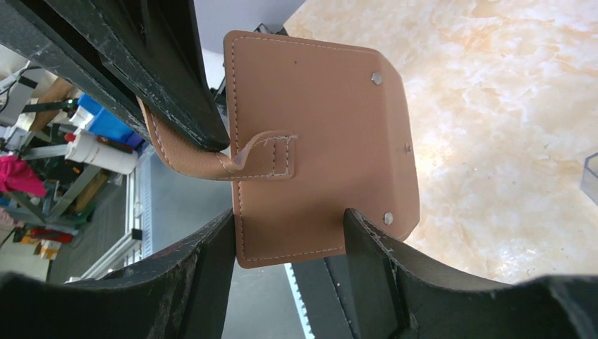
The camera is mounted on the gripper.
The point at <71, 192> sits 300.9 cm from the camera.
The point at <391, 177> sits 15.3 cm from the camera.
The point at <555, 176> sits 29.0 cm from the camera.
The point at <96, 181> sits 311.1 cm from the camera.
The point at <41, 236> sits 327.0 cm from the camera.
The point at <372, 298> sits 9.6 cm from the camera.
